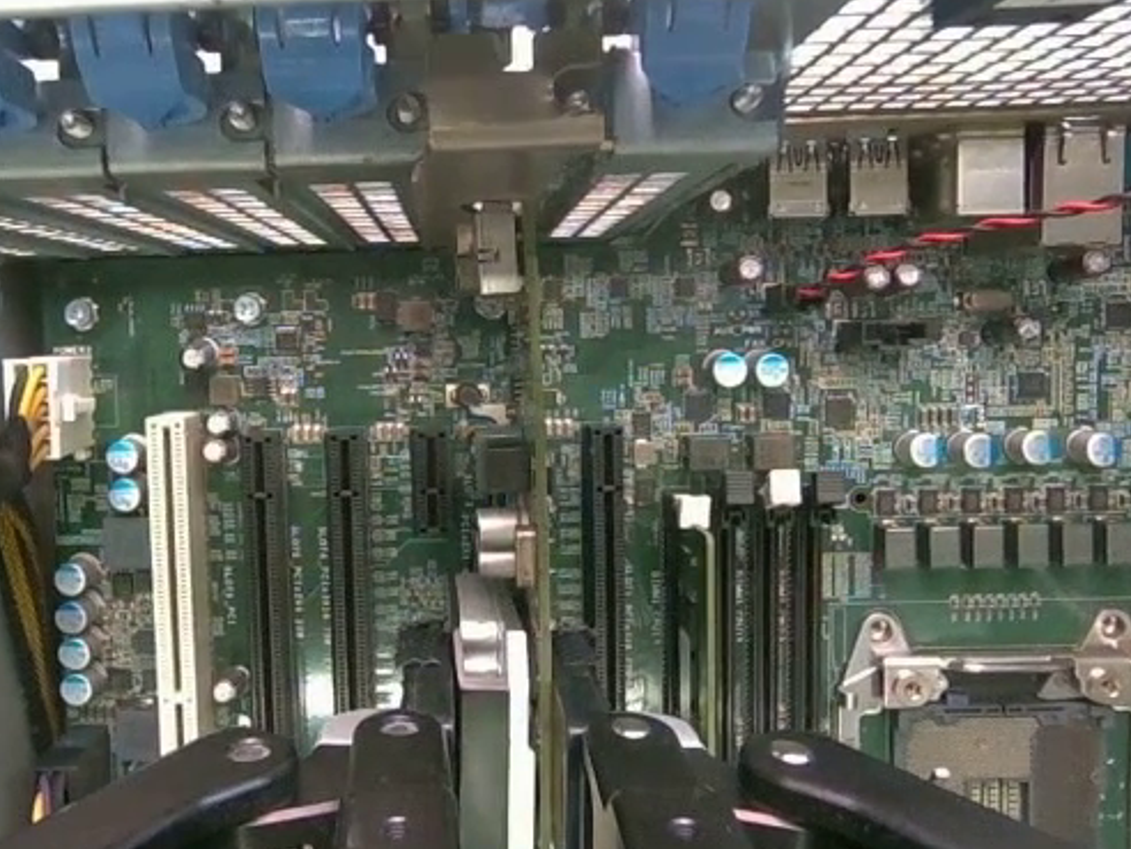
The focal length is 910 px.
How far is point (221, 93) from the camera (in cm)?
10.9
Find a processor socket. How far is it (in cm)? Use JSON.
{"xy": [994, 714], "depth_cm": 21.6}
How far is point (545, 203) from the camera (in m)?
0.156
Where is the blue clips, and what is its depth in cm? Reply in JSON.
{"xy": [316, 56], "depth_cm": 9.7}
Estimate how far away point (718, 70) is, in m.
0.099
